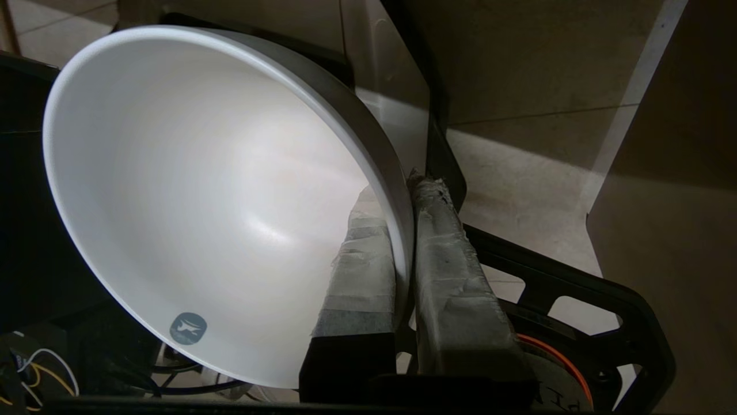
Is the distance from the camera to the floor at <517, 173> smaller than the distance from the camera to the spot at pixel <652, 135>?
no
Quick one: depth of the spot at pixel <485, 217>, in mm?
689 mm
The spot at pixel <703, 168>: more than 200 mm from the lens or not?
yes
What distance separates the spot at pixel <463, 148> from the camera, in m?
0.648 m
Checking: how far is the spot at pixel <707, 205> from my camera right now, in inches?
12.6 in
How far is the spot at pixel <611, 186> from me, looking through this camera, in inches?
21.9 in
